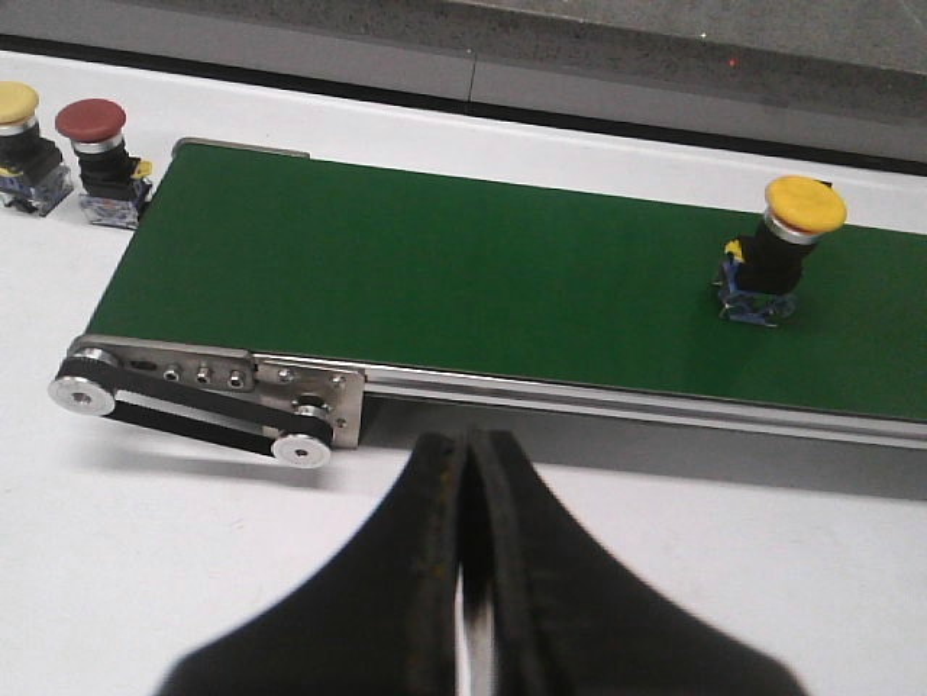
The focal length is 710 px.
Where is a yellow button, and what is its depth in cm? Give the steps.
Pixel: (806, 203)
Opposite edges: (768, 204), (845, 204)
Size in the image = 845 - 768 = 77 px
Real size ≈ 3.7 cm
Depth = focal length × real size / size in the image = 710 × 3.7 / 77 = 34.1 cm
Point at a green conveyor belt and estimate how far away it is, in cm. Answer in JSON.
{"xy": [262, 253], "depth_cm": 37.1}
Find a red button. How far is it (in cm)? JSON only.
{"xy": [91, 119], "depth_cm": 41.5}
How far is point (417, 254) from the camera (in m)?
0.385
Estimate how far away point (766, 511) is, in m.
0.388
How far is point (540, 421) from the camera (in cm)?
40.7
